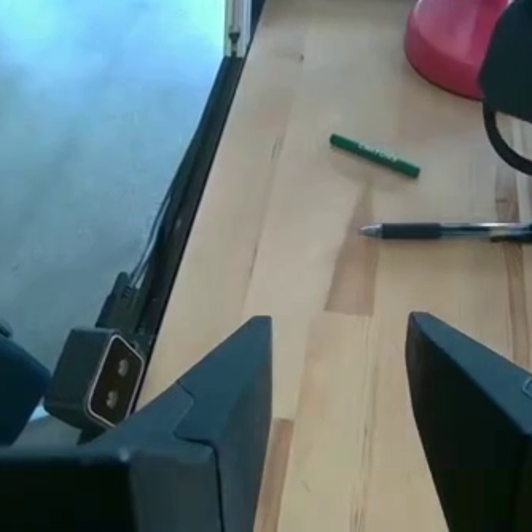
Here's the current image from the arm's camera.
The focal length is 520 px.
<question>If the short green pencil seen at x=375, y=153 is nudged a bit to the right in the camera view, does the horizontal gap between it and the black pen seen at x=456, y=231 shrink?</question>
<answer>yes</answer>
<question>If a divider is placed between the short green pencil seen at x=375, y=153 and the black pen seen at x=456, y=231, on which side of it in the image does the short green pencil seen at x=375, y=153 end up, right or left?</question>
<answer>left</answer>
